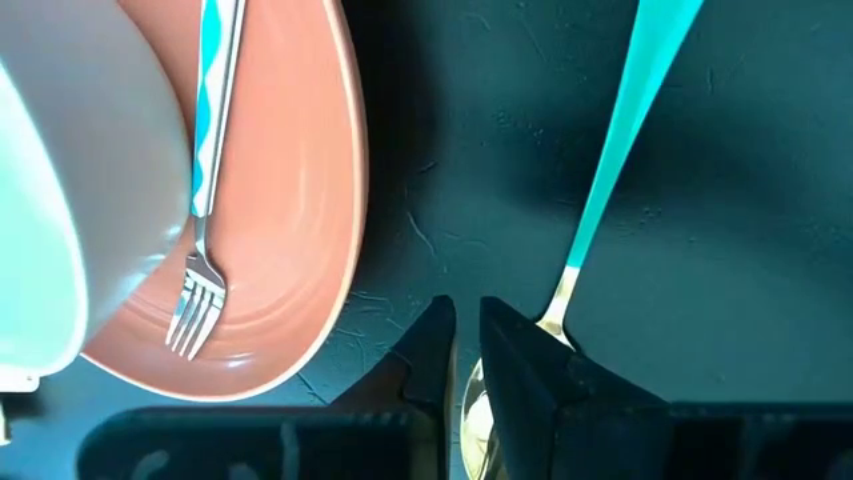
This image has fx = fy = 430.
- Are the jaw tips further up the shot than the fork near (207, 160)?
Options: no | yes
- no
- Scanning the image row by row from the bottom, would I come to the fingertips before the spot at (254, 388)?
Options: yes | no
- no
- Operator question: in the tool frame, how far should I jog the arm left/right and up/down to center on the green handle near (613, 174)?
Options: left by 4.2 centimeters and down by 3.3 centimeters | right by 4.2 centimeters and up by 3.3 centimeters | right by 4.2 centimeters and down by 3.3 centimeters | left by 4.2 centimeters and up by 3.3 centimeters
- right by 4.2 centimeters and up by 3.3 centimeters
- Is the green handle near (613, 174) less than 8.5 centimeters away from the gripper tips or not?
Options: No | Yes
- Yes
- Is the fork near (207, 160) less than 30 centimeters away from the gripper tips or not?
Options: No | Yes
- Yes
